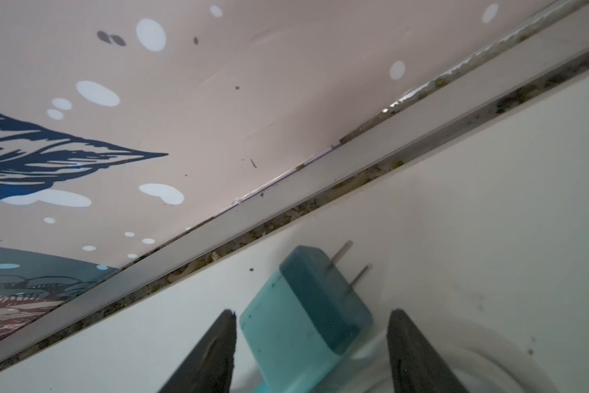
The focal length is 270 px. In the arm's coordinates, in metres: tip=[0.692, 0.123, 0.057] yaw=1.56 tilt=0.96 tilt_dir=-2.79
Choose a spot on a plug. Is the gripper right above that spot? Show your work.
Plug: pixel (304, 323)
Spot straight below the gripper: (319, 320)
Offset right in the image ≈ -0.006 m
Offset up in the image ≈ -0.001 m
Image right, in the arm's axes = (cos(yaw), sin(yaw)) = (cos(1.56), sin(1.56)) = (0.011, 1.000)
Image up, in the arm's axes = (-sin(yaw), cos(yaw)) = (-1.000, 0.011)
Move = offset right · image right + offset up · image up = -0.006 · (0.011, 1.000) + (-0.001) · (-1.000, 0.011) = (0.001, -0.006) m
Target = tip + move = (0.692, 0.123) + (0.001, -0.006) = (0.693, 0.117) m
Length of the move = √(0.001² + (-0.006)²) = 0.006 m
Lined up (within 0.02 m)? 0.006 < 0.02, so yes
